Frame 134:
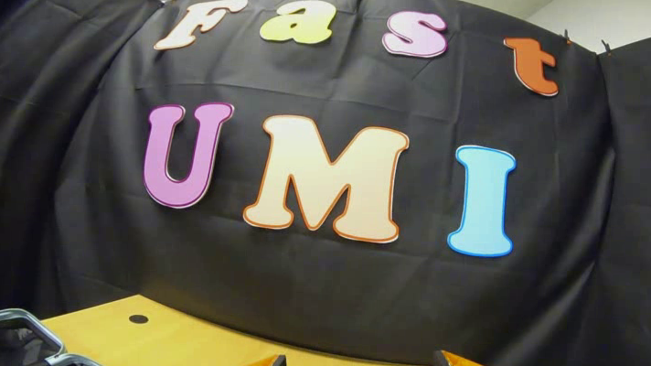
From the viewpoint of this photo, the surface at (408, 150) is 67.7 cm away.
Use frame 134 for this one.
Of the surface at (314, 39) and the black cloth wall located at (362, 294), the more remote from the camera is the surface at (314, 39).
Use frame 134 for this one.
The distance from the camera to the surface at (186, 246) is 67.4 cm.
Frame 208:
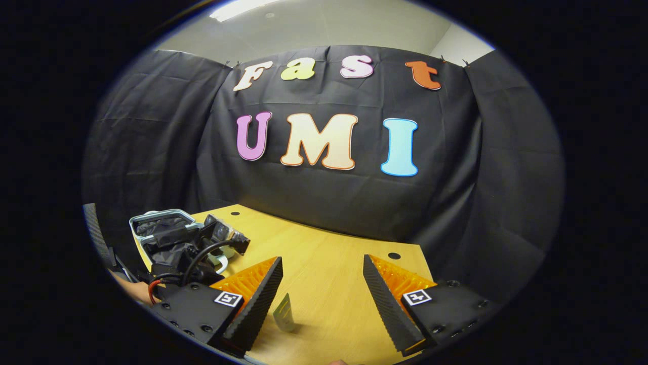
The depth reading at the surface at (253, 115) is 84.1 cm.
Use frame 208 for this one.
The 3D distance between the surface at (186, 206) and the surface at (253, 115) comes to 89.6 cm.
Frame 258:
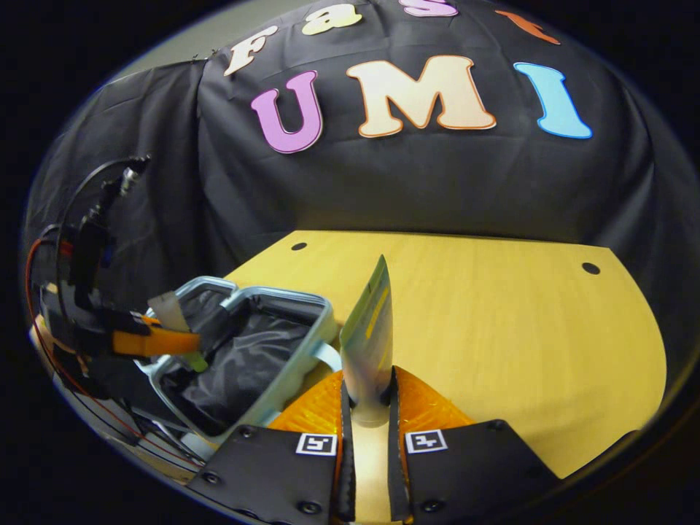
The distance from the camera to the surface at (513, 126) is 38.6 cm.
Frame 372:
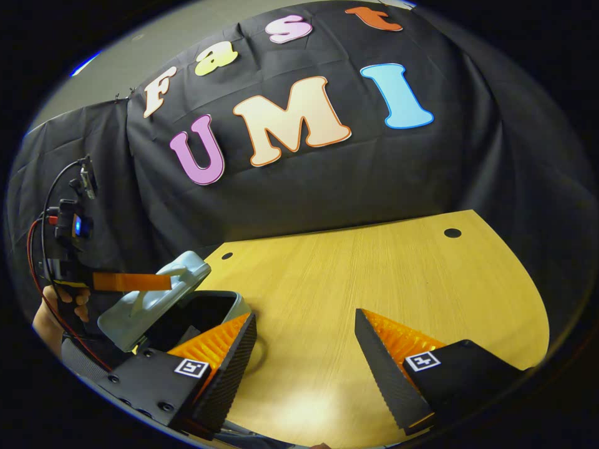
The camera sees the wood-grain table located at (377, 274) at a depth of 46.3 cm.
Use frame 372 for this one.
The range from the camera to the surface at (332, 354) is 29.2 cm.
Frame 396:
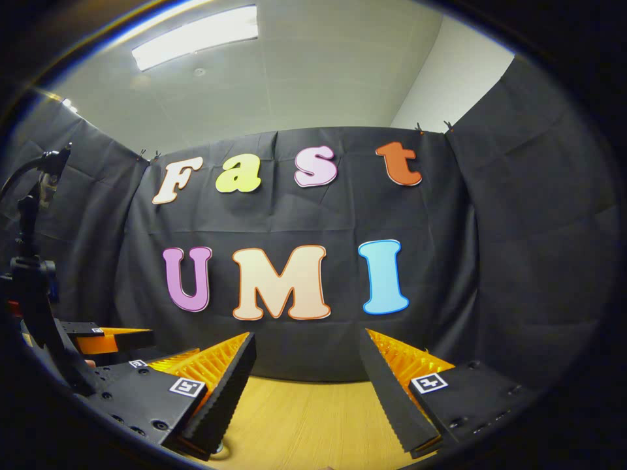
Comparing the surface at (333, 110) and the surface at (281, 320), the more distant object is the surface at (333, 110).
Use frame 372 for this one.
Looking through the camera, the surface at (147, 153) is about 78.1 cm away.
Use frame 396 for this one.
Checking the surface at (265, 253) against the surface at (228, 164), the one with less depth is the surface at (265, 253).
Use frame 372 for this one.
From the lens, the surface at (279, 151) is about 65.4 cm away.
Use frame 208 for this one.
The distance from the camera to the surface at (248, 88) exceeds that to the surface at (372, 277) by 73.9 cm.
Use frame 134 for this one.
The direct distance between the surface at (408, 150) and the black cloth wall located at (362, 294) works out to 39.9 cm.
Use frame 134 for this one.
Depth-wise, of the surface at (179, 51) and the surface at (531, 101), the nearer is the surface at (531, 101).
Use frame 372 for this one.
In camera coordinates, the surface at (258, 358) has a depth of 32.2 cm.
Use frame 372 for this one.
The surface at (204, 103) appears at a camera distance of 62.6 cm.
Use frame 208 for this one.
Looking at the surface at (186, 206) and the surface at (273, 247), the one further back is the surface at (186, 206).
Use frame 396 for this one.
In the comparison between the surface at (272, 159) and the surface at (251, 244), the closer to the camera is the surface at (251, 244).
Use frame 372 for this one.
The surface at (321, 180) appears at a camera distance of 67.0 cm.
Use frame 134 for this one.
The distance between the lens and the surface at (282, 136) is 70.1 cm.
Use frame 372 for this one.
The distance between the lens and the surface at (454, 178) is 54.0 cm.
